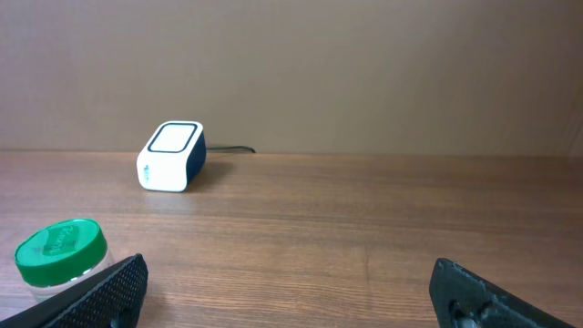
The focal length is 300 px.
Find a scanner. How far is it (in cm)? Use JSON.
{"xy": [170, 157], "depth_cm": 48.6}
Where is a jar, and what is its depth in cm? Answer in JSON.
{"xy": [56, 257], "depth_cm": 24.8}
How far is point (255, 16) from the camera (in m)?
0.521
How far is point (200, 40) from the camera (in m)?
0.547
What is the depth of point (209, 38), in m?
0.545
